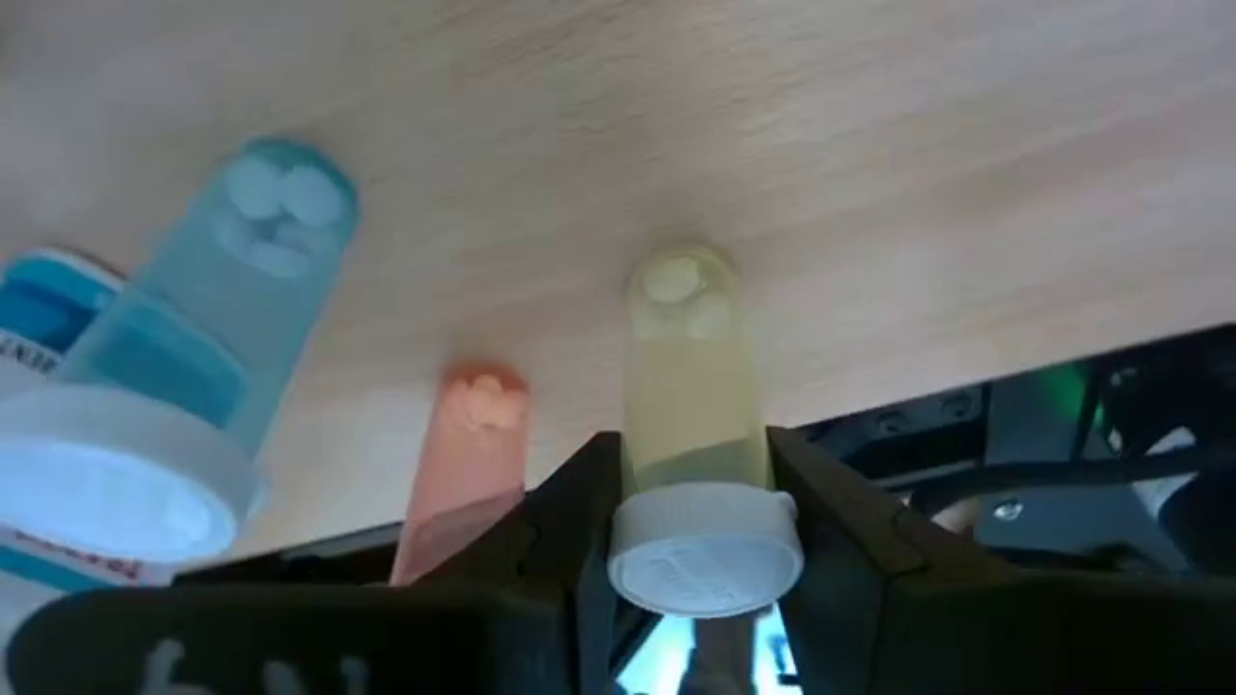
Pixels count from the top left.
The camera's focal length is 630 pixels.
With only the camera's flash lighting them and equally reflective surfaces, which should I tell someone will look brighter, the white cap at (705,551) or the orange-pink bottle at (474,450)?
The white cap.
Looking at the front of a transparency of this image, is the orange-pink bottle at (474,450) on the right or left of the white cap at (705,551)?
Left.
